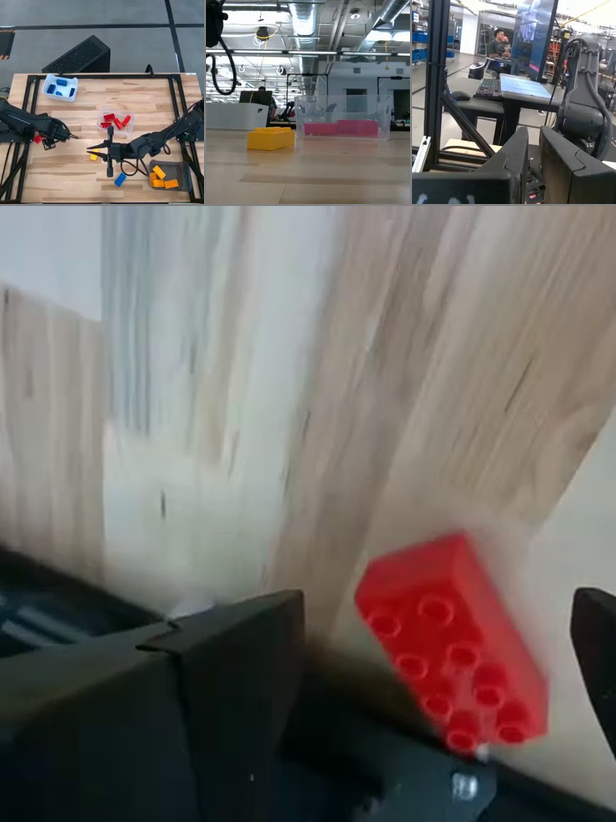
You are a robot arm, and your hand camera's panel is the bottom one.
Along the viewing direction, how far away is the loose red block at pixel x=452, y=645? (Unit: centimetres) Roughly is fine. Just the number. 14
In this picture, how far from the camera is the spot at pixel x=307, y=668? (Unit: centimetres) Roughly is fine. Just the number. 20
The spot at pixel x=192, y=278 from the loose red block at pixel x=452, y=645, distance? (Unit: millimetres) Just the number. 114
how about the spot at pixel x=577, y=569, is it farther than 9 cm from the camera yes
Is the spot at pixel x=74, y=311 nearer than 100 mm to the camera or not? no
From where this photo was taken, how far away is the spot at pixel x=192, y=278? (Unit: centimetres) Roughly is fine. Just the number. 14
